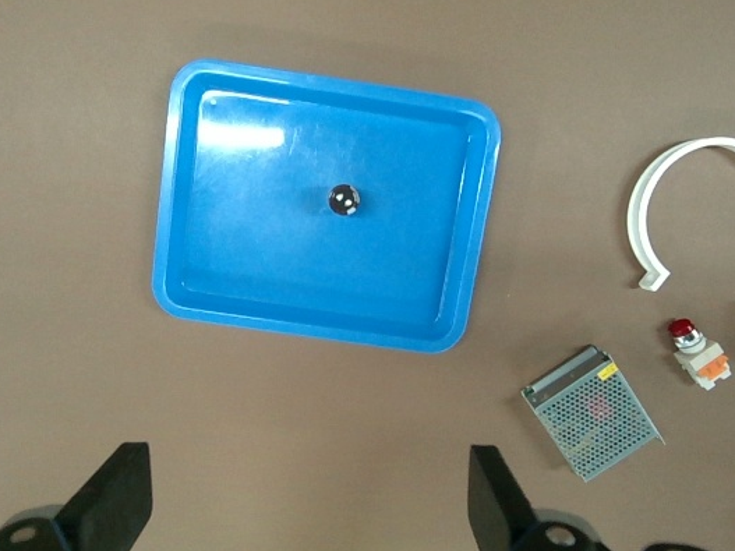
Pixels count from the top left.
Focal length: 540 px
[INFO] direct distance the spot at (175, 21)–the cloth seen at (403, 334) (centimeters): not visible
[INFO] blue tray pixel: (179, 209)
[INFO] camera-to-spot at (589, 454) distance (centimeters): 61.6
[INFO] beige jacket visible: false
